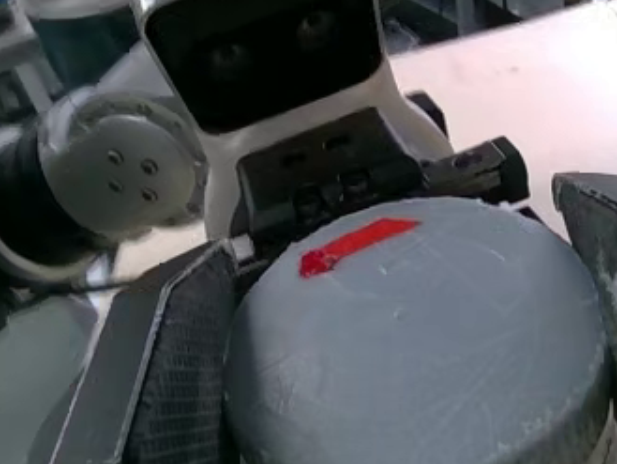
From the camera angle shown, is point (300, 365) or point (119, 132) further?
point (119, 132)

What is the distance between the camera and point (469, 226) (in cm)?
10.2

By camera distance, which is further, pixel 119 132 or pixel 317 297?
pixel 119 132

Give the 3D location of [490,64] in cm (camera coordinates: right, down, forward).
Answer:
(15.3, -14.0, 61.2)

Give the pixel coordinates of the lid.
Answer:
(422,363)

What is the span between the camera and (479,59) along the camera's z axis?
2.043ft

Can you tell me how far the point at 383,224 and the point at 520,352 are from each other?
31mm

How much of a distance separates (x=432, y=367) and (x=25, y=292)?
264 mm

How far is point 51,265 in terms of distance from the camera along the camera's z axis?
0.296 m

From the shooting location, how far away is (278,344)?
0.092m

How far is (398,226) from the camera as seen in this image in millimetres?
106

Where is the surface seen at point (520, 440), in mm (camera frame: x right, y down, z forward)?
(21, 21, 74)

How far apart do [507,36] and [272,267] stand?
0.595 meters

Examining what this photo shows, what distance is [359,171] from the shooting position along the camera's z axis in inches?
5.97

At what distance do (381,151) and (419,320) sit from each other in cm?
6.9

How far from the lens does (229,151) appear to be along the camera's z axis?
161mm

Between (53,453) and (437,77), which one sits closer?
(53,453)

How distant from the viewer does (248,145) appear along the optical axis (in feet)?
0.523
